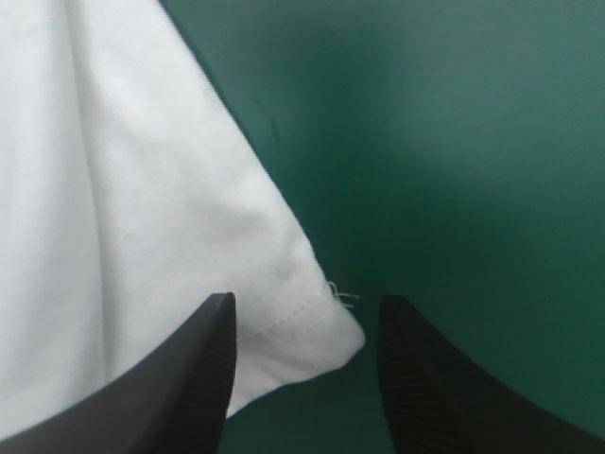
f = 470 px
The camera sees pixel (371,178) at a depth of 5.0 inches.
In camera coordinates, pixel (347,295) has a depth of 5.4 inches.
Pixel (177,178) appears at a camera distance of 4.9 inches.
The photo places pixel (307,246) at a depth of 5.1 inches.
